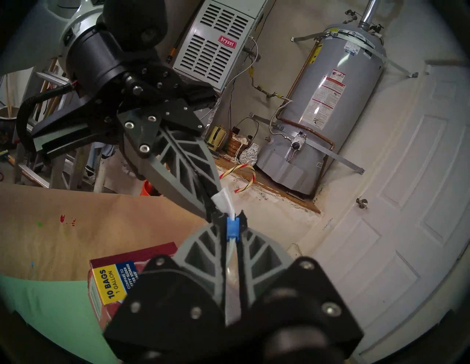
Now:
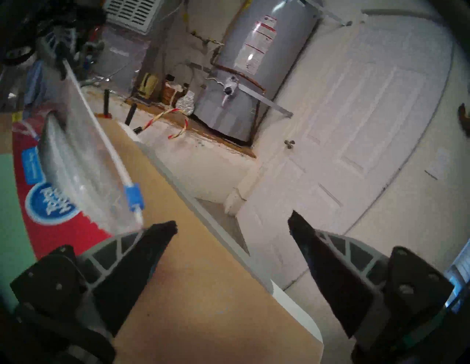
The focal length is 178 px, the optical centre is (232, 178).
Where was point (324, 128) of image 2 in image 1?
[401, 189]
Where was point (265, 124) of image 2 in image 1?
[329, 178]
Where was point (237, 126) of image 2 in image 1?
[302, 180]
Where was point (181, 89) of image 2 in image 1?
[246, 142]
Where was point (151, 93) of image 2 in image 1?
[219, 146]
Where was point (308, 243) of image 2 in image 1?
on the gripper
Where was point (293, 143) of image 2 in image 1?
[365, 202]
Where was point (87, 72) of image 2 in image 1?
hidden
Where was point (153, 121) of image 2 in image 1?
[224, 175]
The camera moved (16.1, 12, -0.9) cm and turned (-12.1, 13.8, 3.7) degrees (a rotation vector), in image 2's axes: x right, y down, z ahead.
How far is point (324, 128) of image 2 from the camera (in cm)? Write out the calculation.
Same point in image 1: (401, 189)
Lens distortion: too large to triangulate
Depth: about 111.8 cm
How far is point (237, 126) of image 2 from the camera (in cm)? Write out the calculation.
Same point in image 1: (302, 180)
Lens distortion: small
With the camera's turn undone = (302, 180) rotated by (12.1, -13.8, -3.7) degrees = (256, 140)
Shift in x = 256 - 237 = 19 px
Pixels from centre = 256 - 232 = 24 px
Depth = (focal length * move right - pixels from centre * move ahead) / shift = (178 * 16.1 - 24 * (-0.9)) / 19 = (2865.8 - (-21.6)) / 19 = 2887.4 / 19 = 152.0 cm
